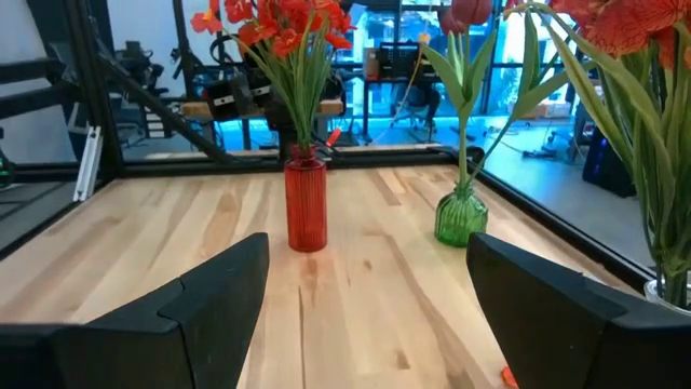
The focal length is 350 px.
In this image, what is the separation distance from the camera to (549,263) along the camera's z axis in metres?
0.08

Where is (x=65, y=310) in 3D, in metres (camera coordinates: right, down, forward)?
(-0.277, 0.120, 0.344)

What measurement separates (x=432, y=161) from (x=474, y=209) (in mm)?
353

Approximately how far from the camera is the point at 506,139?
4.12 meters

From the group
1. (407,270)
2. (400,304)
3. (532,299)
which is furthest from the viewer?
(407,270)

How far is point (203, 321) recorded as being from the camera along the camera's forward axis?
64mm

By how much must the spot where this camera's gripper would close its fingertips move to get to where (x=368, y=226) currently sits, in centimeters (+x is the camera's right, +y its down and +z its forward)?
(2.6, 3.4, 40.1)

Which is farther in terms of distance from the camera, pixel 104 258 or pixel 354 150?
pixel 354 150

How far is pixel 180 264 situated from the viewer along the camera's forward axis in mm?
422

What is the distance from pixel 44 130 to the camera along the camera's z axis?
2.73 m

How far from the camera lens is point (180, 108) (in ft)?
5.61

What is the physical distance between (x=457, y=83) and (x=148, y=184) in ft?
1.97

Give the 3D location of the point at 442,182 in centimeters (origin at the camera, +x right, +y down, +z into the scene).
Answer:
(19.3, -1.6, 68.2)

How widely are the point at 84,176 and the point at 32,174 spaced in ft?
0.56

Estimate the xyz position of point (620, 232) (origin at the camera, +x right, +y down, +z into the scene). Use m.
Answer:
(1.731, 0.267, 2.155)

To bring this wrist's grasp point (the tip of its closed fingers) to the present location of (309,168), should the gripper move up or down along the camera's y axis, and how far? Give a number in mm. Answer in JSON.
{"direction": "up", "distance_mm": 45}

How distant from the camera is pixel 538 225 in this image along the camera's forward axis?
51.0 centimetres

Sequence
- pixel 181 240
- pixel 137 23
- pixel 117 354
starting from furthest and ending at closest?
pixel 137 23
pixel 181 240
pixel 117 354

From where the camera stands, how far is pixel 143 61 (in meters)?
1.83

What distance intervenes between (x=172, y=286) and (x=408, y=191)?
23.09 inches

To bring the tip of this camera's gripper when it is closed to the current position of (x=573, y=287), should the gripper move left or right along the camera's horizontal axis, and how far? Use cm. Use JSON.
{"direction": "right", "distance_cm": 3.6}

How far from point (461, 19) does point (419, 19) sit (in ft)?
15.44

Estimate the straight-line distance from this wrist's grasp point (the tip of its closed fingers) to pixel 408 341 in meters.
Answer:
0.23

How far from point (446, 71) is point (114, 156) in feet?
2.14

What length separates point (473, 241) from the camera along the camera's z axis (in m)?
0.10

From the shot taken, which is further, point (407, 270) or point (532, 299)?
point (407, 270)

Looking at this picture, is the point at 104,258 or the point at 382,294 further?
the point at 104,258
